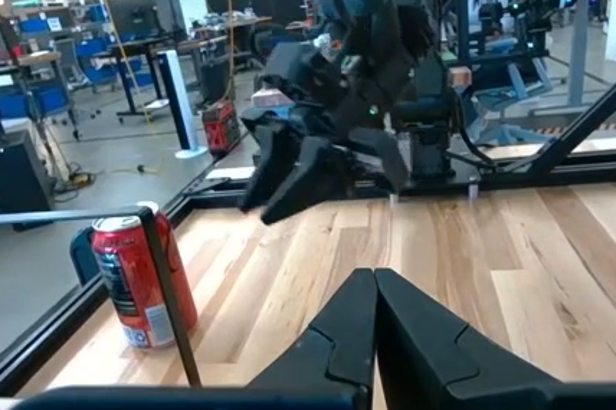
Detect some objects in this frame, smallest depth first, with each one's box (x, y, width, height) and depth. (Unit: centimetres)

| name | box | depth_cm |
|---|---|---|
| red soda can | [92, 203, 105, 145] | 38.2 |
| blue storage bin | [19, 19, 31, 14] | 422.2 |
| office desk | [92, 37, 79, 84] | 450.7 |
| blue storage bin | [35, 86, 33, 29] | 451.5 |
| blue storage bin | [76, 37, 32, 21] | 467.4 |
| office desk | [193, 16, 79, 43] | 470.4 |
| blue storage bin | [85, 65, 33, 18] | 493.9 |

